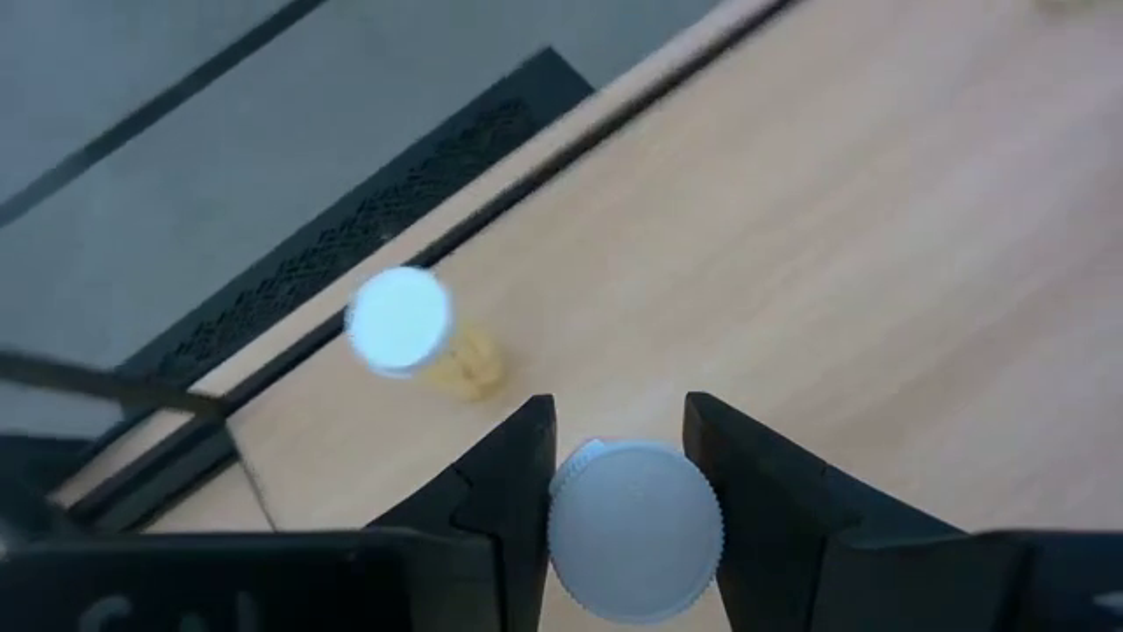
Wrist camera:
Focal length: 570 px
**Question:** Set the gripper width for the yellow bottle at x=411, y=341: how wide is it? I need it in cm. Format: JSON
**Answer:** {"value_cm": 2}

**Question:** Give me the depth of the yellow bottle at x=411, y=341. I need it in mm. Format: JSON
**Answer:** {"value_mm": 136}

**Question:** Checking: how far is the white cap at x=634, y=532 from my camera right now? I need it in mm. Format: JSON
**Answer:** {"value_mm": 79}

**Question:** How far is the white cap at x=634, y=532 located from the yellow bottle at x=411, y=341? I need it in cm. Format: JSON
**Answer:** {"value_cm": 8}

